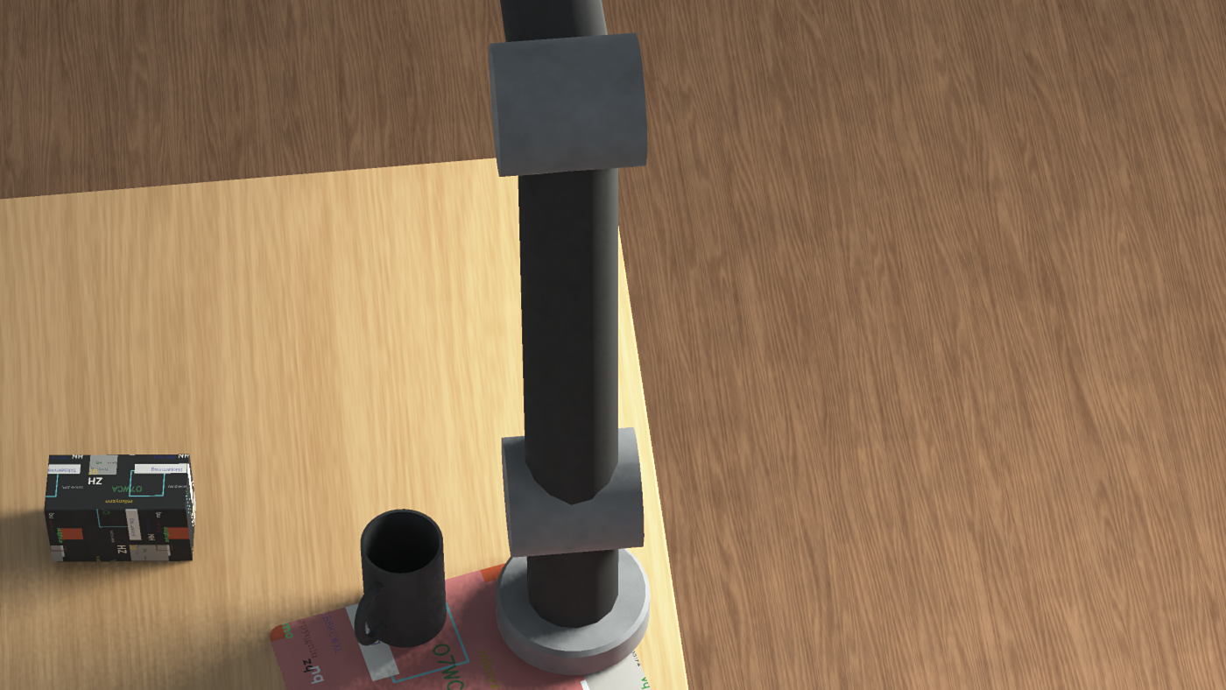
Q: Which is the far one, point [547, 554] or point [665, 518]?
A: Point [665, 518]
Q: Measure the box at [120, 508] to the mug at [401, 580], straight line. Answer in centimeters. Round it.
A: 27 cm
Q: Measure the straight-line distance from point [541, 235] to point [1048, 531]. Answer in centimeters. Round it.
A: 160 cm
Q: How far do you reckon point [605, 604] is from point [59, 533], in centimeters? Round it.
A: 49 cm
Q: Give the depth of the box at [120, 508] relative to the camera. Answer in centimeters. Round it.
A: 368 cm
